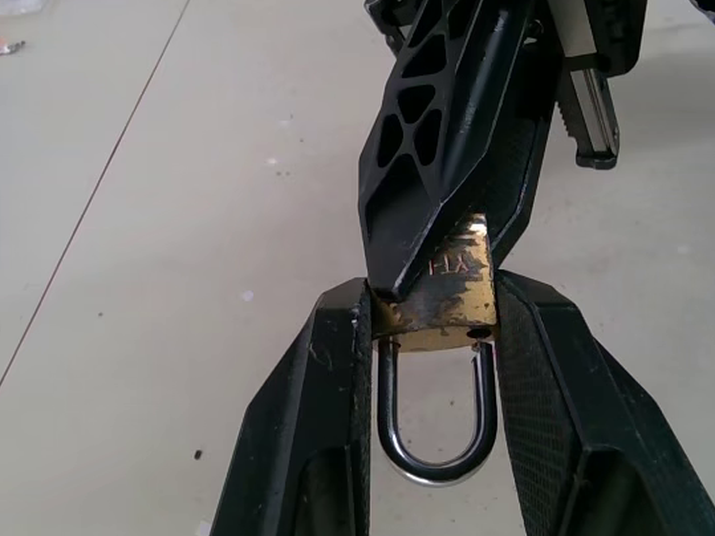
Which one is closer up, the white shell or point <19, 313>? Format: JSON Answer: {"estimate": null}
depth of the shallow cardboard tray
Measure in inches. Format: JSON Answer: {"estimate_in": null}
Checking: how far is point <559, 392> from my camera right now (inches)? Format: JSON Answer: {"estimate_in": 2.5}
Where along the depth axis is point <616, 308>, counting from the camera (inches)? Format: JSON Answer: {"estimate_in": 7.8}
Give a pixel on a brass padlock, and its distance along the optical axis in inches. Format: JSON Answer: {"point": [441, 291], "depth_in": 3.5}
